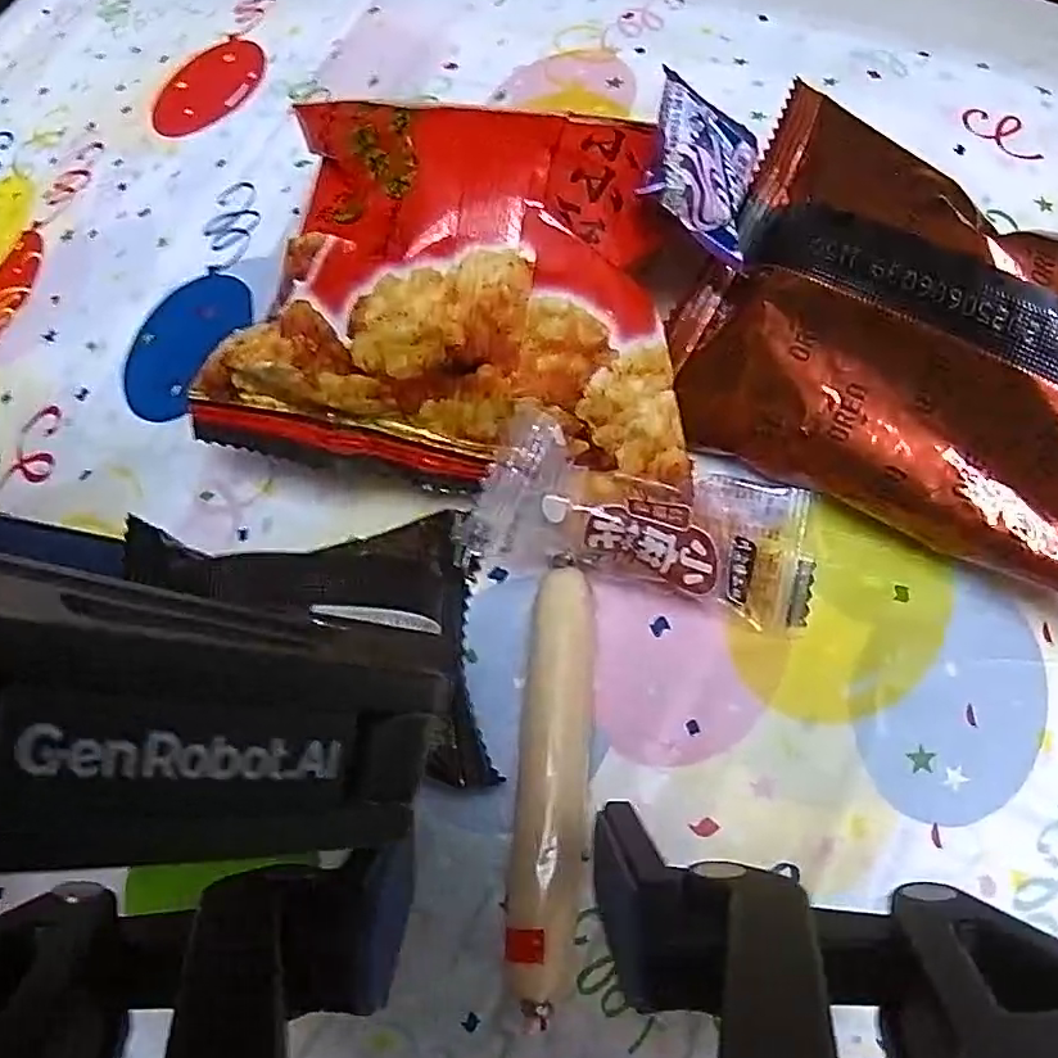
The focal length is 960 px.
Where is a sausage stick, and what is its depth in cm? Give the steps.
Position in the image: (551, 810)
Endpoints: (537, 1025), (566, 566)
Span in pixels = sqrt((566 - 537)^2 + (1025 - 566)^2) = 460 px
Real span ≈ 8.8 cm
Depth = focal length * real span / span in pixels = 960 * 8.8 / 460 = 18.4 cm
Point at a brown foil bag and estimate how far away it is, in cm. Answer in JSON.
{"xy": [936, 370], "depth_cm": 16.2}
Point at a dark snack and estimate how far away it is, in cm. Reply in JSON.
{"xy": [416, 568], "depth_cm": 18.1}
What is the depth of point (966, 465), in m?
0.16
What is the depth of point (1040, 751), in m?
0.16
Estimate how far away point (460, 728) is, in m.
0.18
